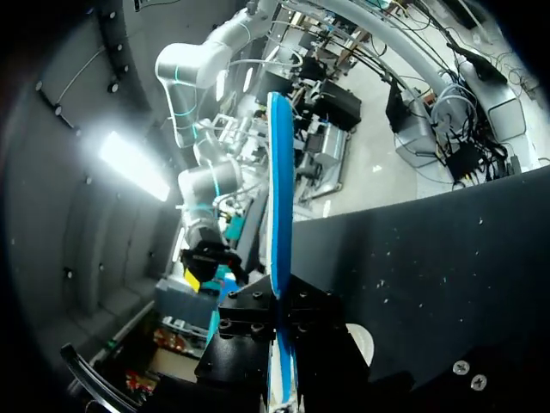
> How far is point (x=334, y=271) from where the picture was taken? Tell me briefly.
Looks like 0.29m.
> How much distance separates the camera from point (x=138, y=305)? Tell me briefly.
3.12m, roughly.
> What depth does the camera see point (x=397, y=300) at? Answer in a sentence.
That's 0.15m.
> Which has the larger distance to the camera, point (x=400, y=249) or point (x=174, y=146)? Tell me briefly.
Farther: point (x=174, y=146)
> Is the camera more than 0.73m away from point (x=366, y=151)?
yep
